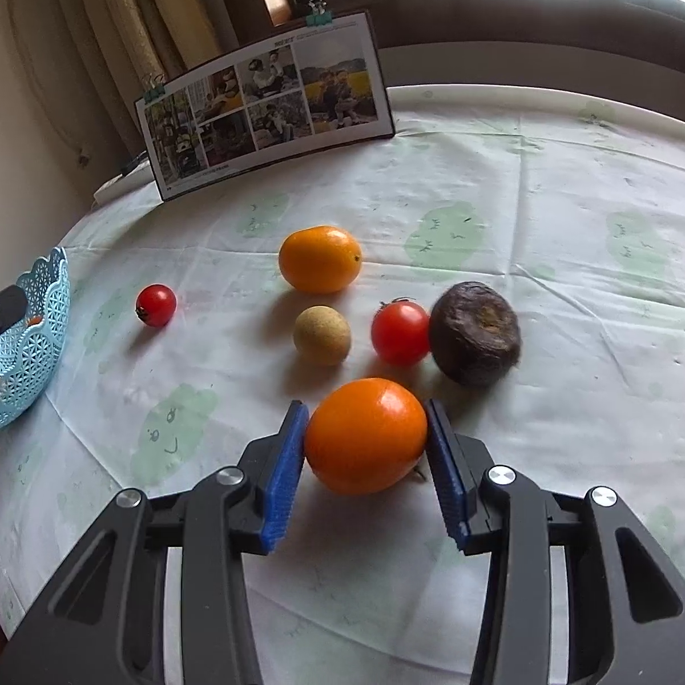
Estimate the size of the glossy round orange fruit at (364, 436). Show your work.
Physical span ≈ 4.0 cm
Opposite edges: (314, 474), (417, 399)
Span in pixels = sqrt((417 - 314)^2 + (474 - 399)^2) = 127 px
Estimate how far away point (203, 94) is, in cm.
29.9
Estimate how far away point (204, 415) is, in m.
0.15
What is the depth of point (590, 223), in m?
0.18
